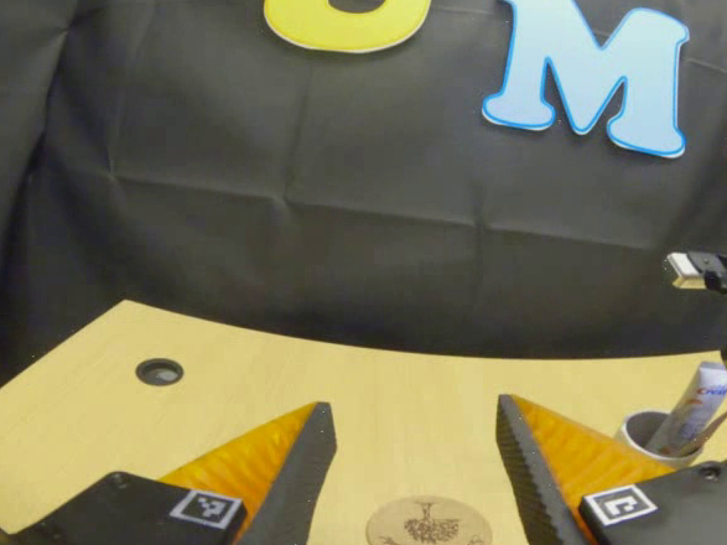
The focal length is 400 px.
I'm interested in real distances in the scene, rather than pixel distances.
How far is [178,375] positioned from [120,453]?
15.6 cm

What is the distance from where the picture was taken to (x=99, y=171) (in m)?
0.64

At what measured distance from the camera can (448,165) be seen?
2.086ft

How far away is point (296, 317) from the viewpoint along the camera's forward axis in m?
0.73

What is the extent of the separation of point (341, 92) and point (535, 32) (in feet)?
1.24

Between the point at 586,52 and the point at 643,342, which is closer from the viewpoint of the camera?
the point at 586,52

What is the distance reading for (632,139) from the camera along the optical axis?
0.57 m

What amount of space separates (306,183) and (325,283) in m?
0.20

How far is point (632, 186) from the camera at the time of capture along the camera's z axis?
2.023ft

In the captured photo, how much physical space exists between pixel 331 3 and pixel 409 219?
0.47 metres

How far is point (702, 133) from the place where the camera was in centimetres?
54.3

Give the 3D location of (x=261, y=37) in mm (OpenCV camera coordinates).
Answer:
(-193, -454, 564)

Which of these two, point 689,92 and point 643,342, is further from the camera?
point 643,342

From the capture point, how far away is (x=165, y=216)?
0.67 metres

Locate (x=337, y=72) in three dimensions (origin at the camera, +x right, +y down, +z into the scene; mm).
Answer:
(-52, -377, 587)

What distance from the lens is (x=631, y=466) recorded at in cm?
7.7

